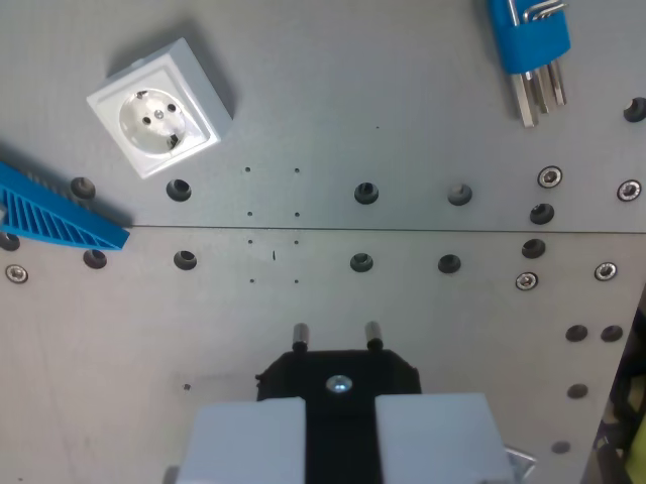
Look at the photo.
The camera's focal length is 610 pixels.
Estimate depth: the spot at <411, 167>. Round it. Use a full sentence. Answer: The depth of the spot at <411, 167> is 45 cm.
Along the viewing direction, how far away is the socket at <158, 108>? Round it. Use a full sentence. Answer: The photo places the socket at <158, 108> at a depth of 39 cm.
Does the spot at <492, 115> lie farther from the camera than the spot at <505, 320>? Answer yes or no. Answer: no
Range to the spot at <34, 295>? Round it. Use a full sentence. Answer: Looking through the camera, the spot at <34, 295> is about 50 cm away.
